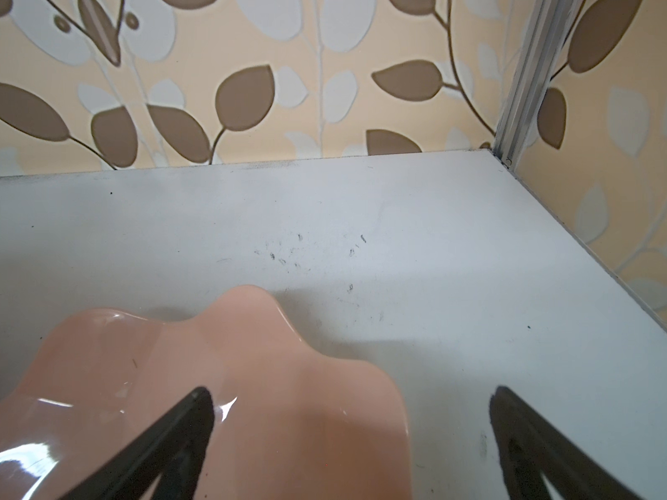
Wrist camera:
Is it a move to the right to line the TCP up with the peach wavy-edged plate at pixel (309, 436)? No.
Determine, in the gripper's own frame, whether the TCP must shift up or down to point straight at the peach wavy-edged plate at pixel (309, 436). Move down.
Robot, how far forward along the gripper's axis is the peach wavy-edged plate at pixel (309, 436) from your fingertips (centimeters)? It's 4.3 cm.
